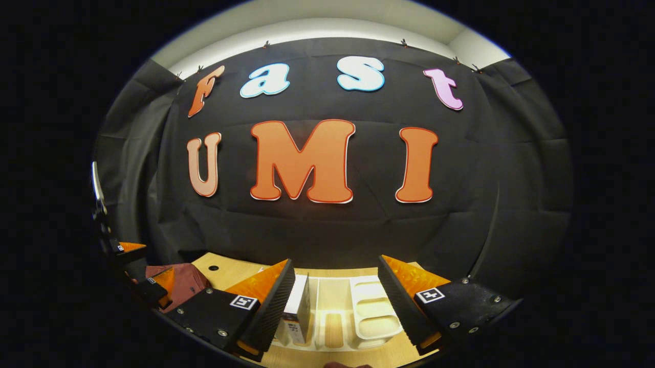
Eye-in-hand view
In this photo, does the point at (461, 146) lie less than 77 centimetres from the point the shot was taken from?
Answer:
Yes
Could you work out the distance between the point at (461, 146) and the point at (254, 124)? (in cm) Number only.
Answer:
79.0
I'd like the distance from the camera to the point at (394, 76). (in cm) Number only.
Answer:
46.8
